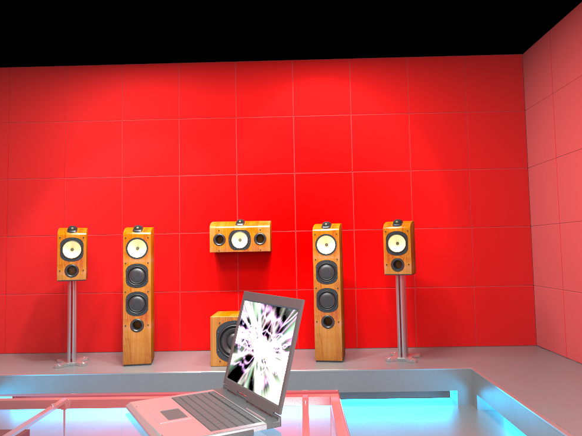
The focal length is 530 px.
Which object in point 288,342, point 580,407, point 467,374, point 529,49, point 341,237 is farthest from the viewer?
point 529,49

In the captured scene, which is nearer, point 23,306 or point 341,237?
point 341,237

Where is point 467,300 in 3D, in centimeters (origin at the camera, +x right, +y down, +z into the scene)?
(149, 69, 444)

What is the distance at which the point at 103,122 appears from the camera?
459 centimetres

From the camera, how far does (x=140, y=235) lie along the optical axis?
13.0 ft

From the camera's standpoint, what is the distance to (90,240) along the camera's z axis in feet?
14.9

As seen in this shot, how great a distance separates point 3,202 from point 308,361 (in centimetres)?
296

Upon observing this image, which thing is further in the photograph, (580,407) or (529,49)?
(529,49)

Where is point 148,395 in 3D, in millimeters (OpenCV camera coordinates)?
(-401, 500, 1480)

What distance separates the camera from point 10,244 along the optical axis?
14.9 feet

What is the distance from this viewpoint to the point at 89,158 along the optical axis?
15.0 ft

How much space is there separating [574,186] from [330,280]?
1.87m

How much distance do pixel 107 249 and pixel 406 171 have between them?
266 cm

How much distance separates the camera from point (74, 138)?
4.59 metres

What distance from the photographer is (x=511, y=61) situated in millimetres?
4547

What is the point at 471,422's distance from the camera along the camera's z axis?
3.26 metres

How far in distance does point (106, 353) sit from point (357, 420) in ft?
7.40

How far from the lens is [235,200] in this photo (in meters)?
4.53

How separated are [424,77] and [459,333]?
2.22 meters

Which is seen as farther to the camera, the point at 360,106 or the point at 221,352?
the point at 360,106

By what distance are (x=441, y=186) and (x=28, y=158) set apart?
359 cm

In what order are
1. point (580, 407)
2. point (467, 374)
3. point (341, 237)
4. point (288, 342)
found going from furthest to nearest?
1. point (341, 237)
2. point (467, 374)
3. point (580, 407)
4. point (288, 342)

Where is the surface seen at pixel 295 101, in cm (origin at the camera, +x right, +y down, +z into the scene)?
(4, -102, 457)
